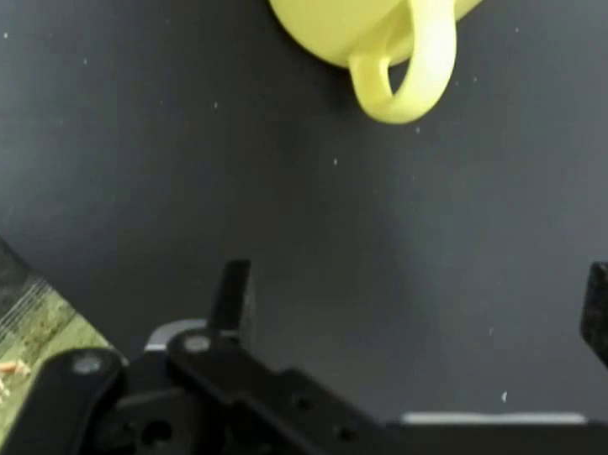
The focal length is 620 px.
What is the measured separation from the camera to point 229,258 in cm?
24.4

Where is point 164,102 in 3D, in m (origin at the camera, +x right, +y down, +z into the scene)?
(-0.056, -0.050, 0.245)

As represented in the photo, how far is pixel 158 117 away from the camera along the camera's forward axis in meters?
0.24

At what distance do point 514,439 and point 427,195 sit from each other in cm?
19.3

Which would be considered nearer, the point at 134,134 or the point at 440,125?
the point at 134,134

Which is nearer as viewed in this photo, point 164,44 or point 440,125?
point 164,44

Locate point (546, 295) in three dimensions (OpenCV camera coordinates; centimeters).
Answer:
(11.4, 3.2, 29.2)

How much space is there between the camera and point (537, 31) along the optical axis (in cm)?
31.7

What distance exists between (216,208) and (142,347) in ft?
0.20

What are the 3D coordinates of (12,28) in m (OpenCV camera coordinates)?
(-0.110, -0.075, 0.231)

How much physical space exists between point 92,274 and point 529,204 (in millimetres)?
201

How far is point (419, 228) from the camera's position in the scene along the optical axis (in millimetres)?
274

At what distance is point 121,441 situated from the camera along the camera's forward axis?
111 millimetres

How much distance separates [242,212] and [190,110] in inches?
1.83

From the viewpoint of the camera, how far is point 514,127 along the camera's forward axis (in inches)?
11.86

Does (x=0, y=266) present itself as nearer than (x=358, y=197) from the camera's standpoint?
Yes

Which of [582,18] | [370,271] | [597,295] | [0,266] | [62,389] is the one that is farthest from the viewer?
[582,18]

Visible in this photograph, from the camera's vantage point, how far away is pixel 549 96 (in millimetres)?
312

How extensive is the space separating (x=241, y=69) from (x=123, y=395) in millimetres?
178

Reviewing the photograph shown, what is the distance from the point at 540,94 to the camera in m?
0.31

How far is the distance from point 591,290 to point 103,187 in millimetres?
169

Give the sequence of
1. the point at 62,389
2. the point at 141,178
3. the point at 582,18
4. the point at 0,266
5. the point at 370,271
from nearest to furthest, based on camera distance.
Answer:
the point at 62,389 → the point at 0,266 → the point at 141,178 → the point at 370,271 → the point at 582,18

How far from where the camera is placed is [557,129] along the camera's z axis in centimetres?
31.0
